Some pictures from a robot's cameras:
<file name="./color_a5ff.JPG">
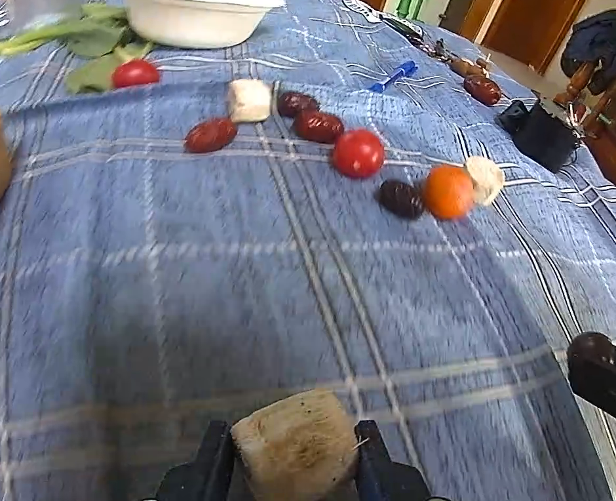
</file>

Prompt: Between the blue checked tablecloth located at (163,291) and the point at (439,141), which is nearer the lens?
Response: The blue checked tablecloth located at (163,291).

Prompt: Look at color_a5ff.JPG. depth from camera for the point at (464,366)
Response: Approx. 16.7 cm.

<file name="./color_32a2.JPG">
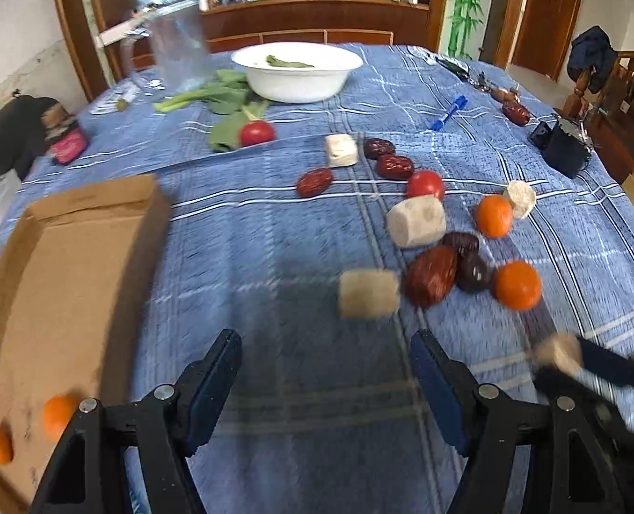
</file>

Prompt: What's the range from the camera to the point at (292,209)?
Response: Approx. 20.9 cm.

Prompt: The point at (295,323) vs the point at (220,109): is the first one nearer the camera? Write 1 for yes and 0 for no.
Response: 1

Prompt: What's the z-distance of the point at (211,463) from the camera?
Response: Approx. 11.5 cm.

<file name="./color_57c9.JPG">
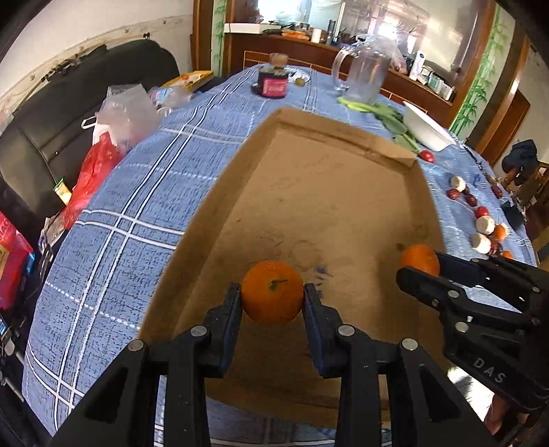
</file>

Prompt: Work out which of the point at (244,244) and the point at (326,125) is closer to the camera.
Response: The point at (244,244).

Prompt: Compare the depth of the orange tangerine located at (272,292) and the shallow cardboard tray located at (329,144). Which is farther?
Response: The shallow cardboard tray.

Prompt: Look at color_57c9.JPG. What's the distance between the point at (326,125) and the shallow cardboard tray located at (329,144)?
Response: Approx. 3.0 cm.

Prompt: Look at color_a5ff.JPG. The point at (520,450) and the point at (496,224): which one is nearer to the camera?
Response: The point at (520,450).

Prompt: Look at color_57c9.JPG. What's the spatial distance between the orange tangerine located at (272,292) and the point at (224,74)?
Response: Approx. 137.8 cm.

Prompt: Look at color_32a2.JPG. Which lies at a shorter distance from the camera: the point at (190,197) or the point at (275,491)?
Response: The point at (275,491).

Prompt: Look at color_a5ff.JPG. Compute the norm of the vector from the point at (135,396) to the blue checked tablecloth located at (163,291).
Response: Approx. 4.6 cm.

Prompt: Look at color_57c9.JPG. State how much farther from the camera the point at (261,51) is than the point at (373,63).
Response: Approx. 53.0 cm.

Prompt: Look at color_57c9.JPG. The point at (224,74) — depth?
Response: Approx. 105.6 cm.

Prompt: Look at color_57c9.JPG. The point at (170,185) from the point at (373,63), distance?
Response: Approx. 44.1 cm.

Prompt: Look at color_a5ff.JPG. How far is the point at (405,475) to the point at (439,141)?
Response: Approx. 26.7 cm.

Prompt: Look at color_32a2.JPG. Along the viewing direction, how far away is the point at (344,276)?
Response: Approx. 15.4 cm.

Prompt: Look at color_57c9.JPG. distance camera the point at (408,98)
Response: Approx. 72.3 cm.

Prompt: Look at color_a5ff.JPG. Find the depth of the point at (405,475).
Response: Approx. 8.1 cm.

